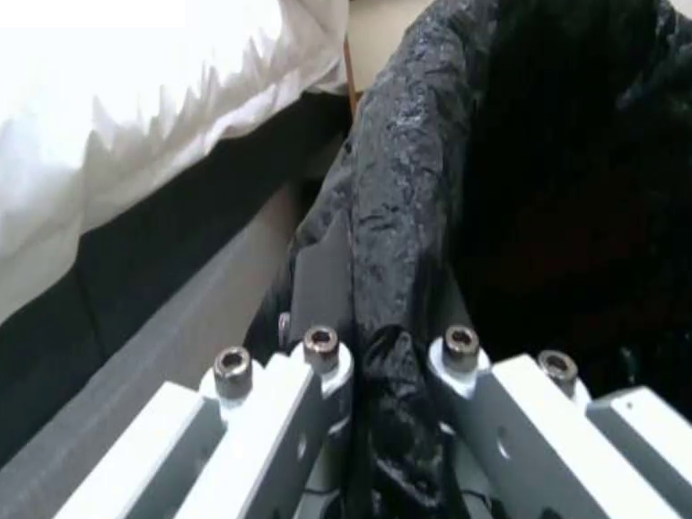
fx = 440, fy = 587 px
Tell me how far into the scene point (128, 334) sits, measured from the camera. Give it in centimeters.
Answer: approximately 48.5 centimeters
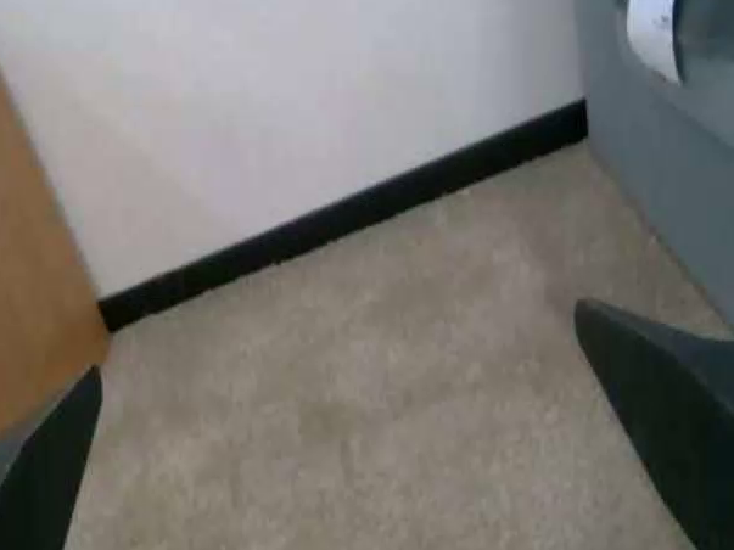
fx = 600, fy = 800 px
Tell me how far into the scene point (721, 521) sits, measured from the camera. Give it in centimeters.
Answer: approximately 9.7 centimeters
